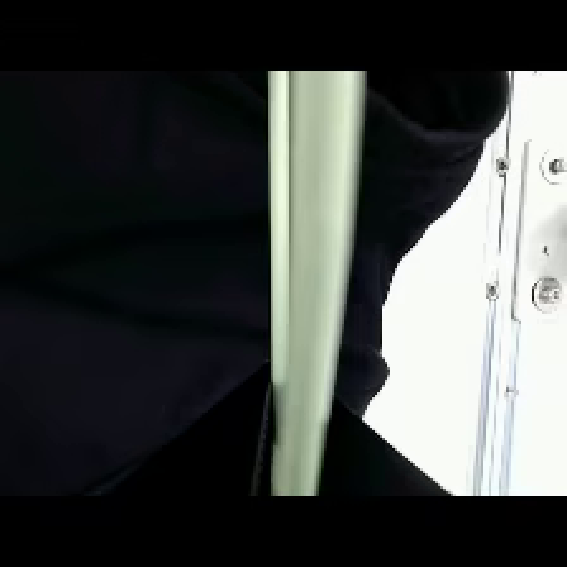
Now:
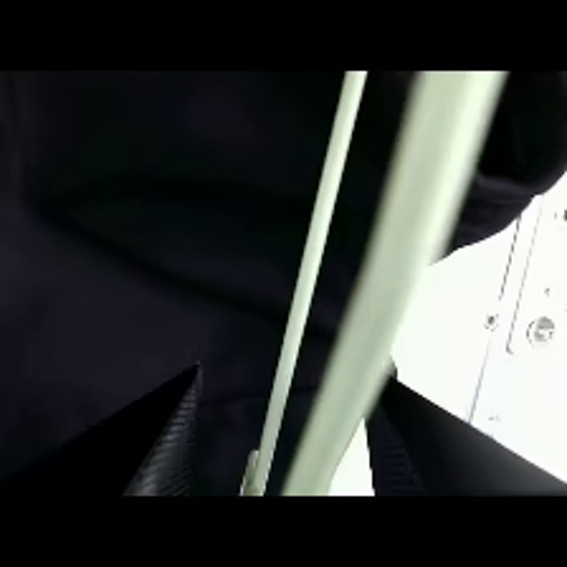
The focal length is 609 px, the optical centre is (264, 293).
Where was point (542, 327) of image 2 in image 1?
[547, 288]
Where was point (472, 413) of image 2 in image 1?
[486, 389]
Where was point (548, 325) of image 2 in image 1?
[553, 285]
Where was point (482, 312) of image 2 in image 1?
[479, 284]
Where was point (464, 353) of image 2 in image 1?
[467, 329]
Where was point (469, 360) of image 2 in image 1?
[474, 335]
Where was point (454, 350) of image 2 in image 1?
[455, 328]
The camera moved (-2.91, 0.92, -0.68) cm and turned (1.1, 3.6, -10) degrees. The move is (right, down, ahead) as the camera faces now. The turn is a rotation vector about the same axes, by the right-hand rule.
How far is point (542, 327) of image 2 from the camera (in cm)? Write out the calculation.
Same point in image 1: (547, 288)
Lens distortion: small
With the camera's turn undone = (547, 288) rotated by (-1.1, -3.6, 10) degrees = (498, 344)
Disparity in x = 498 - 542 = -44 px
Pixels from centre = 498 - 264 = 234 px
Depth = (focal length · move right - pixels from centre · move ahead) / disparity = (609 · (-2.91) - 234 · (-0.68)) / (-44) = (-1772.19 - (-159.12)) / (-44) = -1613.07 / (-44) = 36.7 cm
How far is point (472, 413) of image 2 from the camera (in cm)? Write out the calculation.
Same point in image 1: (486, 389)
Lens distortion: small
With the camera's turn undone = (486, 389) rotated by (-1.1, -3.6, 10) degrees = (424, 432)
Disparity in x = 424 - 472 = -48 px
Pixels from centre = 424 - 264 = 160 px
Depth = (focal length · move right - pixels from centre · move ahead) / disparity = (609 · (-2.91) - 160 · (-0.68)) / (-48) = (-1772.19 - (-108.8)) / (-48) = -1663.39 / (-48) = 34.7 cm
